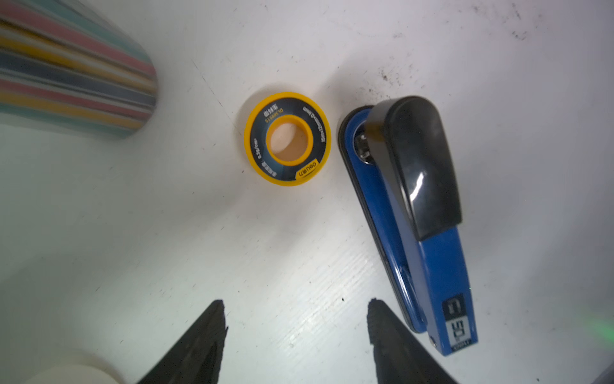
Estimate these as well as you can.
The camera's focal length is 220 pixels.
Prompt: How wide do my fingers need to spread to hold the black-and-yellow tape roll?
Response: Approx. 5.3 cm.

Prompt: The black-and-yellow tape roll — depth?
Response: Approx. 13.4 cm.

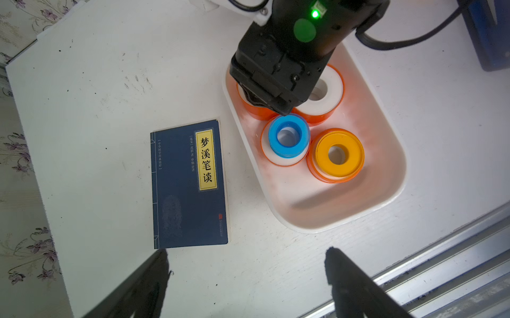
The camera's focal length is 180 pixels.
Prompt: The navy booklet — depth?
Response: Approx. 29.0 cm.

